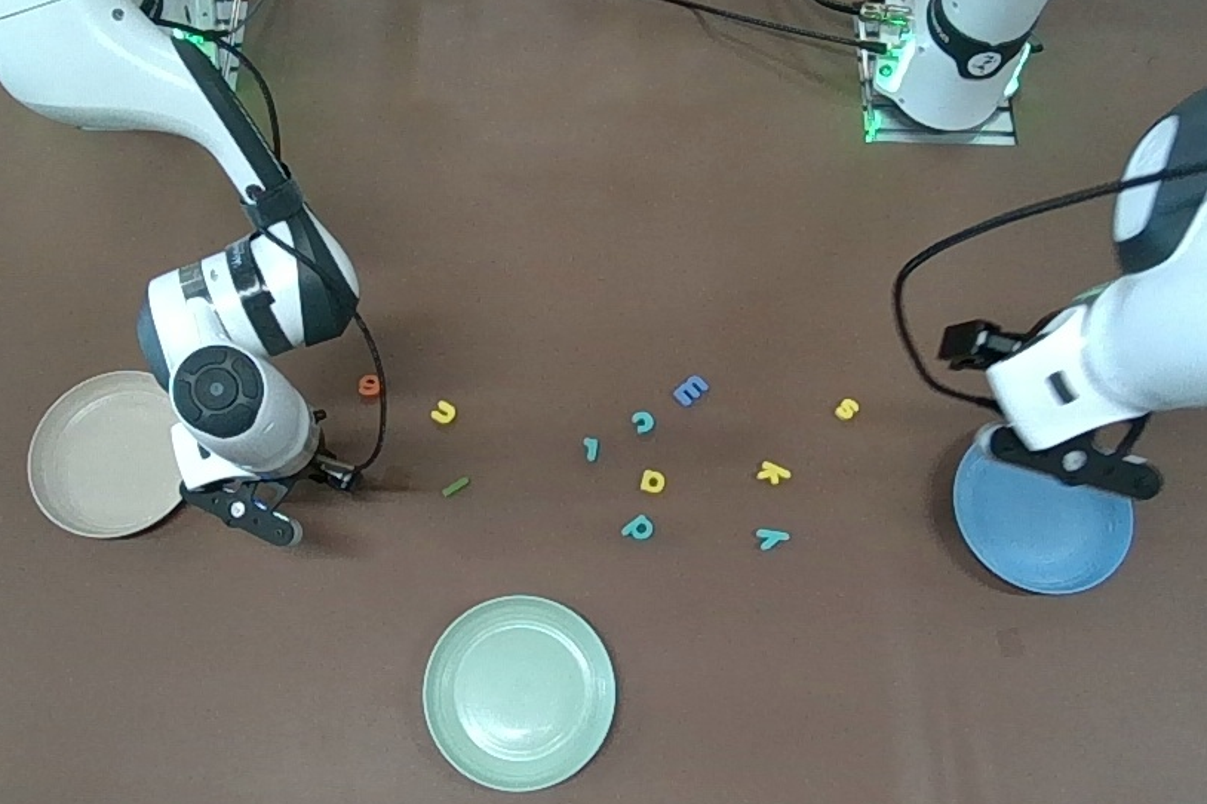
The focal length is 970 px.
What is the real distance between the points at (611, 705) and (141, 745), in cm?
49.3
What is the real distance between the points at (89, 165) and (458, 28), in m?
0.516
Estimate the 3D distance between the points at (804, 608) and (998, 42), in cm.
69.7
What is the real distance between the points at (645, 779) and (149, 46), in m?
0.805
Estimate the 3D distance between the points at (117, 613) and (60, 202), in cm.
54.5
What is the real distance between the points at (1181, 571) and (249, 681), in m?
1.029
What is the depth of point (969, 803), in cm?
98.6
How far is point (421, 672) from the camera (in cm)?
102.6
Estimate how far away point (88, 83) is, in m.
0.673
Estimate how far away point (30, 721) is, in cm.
101.8
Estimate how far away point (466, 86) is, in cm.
127.0
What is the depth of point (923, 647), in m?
1.038
